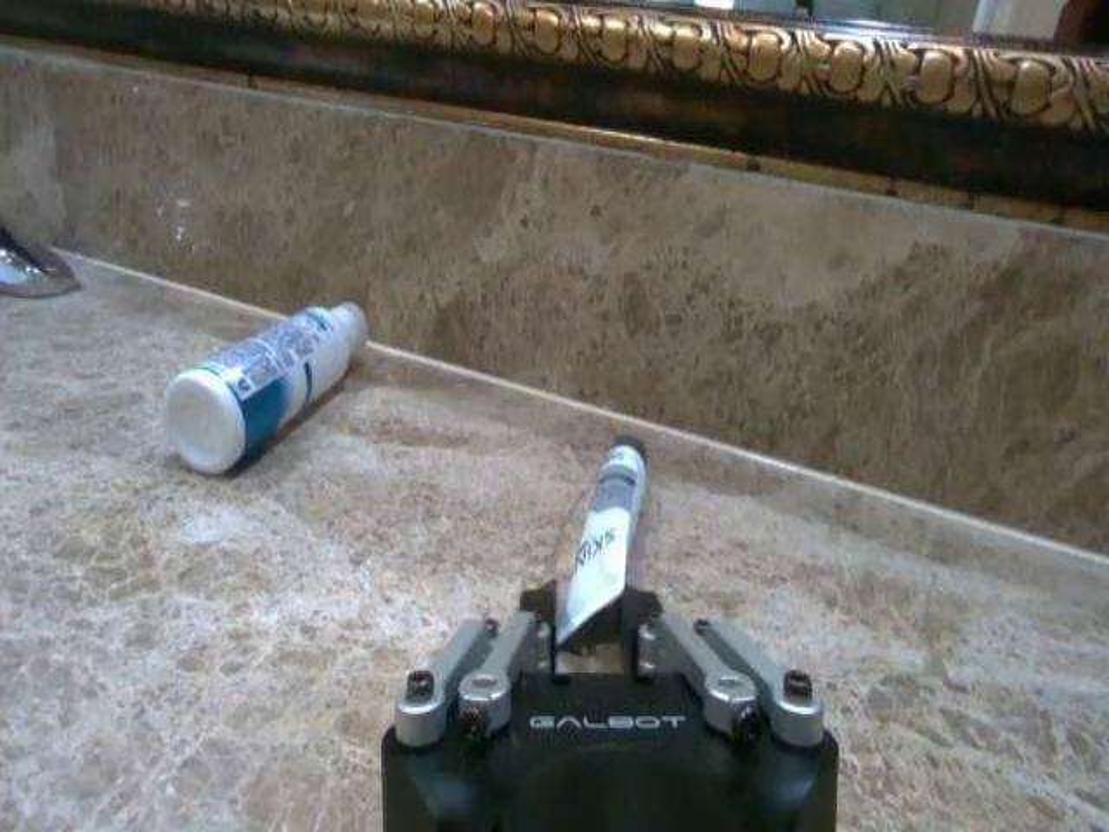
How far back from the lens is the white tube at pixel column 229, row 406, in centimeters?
25.7 centimeters
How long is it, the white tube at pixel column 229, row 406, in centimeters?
12.8 centimeters
